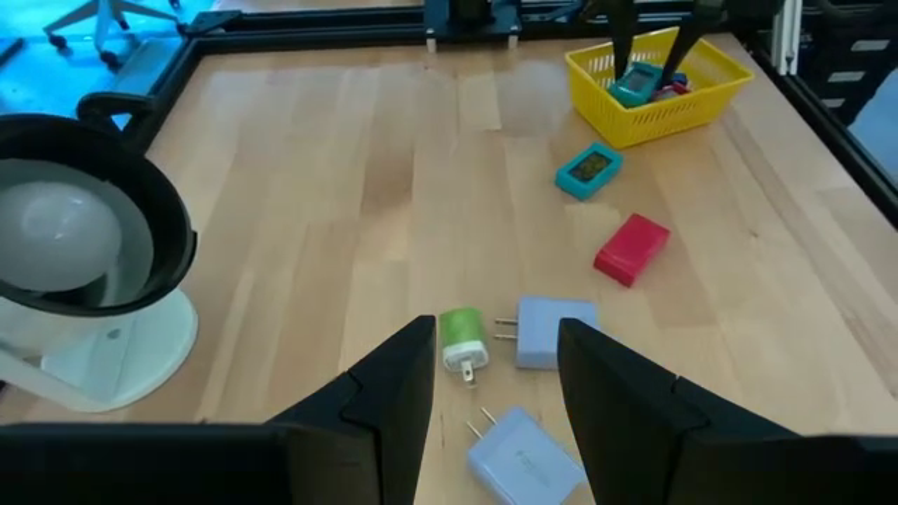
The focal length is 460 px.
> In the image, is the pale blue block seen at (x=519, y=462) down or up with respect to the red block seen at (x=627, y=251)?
down
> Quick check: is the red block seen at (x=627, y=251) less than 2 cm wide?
no
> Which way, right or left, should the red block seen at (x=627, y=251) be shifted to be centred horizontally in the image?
left
